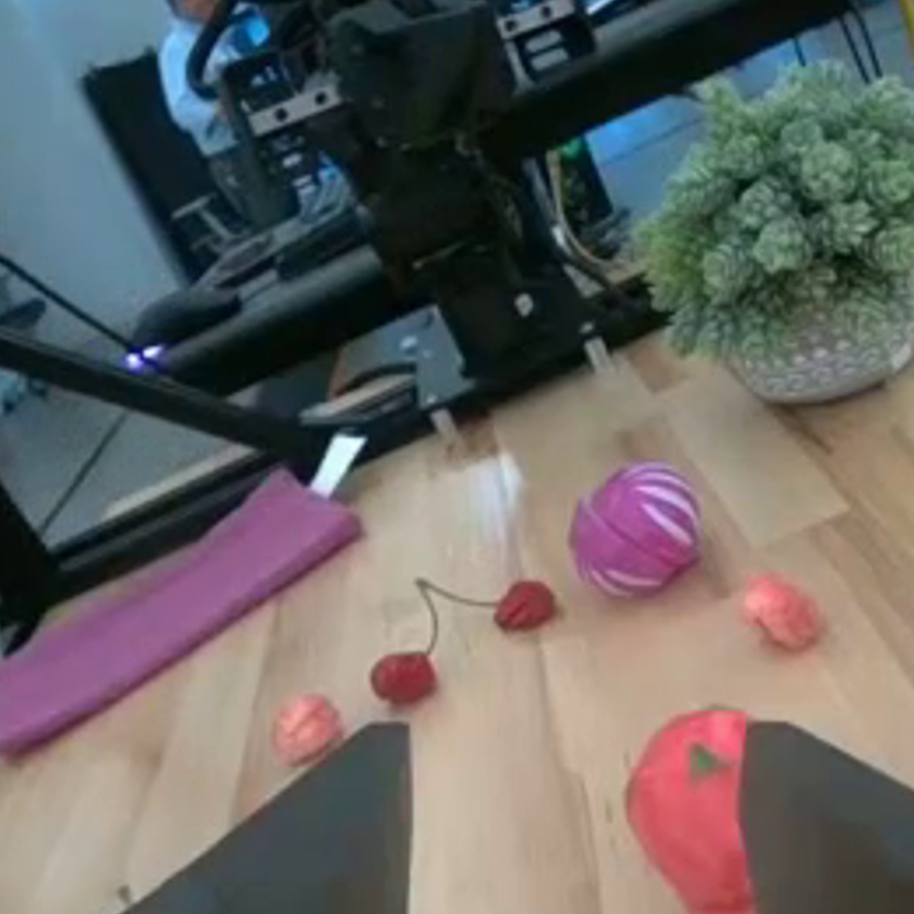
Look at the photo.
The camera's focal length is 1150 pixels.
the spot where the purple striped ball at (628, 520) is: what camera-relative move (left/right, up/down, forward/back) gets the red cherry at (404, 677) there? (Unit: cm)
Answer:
right: 8.8 cm / up: 6.3 cm / back: 1.9 cm
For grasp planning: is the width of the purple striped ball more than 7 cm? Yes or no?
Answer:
no
